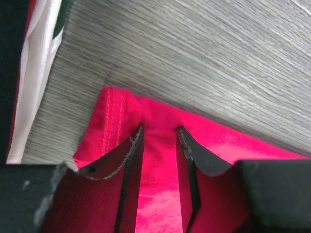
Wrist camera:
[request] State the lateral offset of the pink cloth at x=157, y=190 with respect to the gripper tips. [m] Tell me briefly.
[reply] Close to 0.003 metres to the left.
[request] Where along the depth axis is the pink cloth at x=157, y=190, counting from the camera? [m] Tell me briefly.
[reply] Depth: 0.166 metres.
